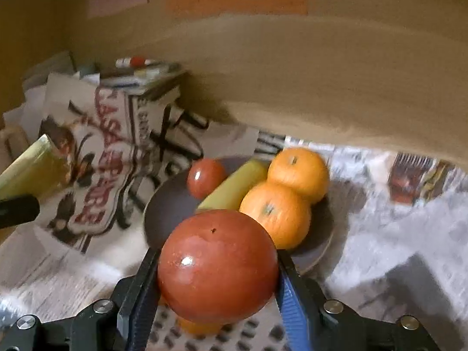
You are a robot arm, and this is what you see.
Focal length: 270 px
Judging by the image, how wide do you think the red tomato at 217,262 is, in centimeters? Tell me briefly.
The red tomato at 217,262 measures 4.7 centimeters across.

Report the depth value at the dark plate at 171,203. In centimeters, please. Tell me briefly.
The distance from the camera to the dark plate at 171,203 is 29.8 centimeters.

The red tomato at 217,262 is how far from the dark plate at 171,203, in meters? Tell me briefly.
Going straight from the dark plate at 171,203 to the red tomato at 217,262 covers 0.214 meters.

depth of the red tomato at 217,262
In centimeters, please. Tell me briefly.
The red tomato at 217,262 has a depth from the camera of 9.1 centimeters.

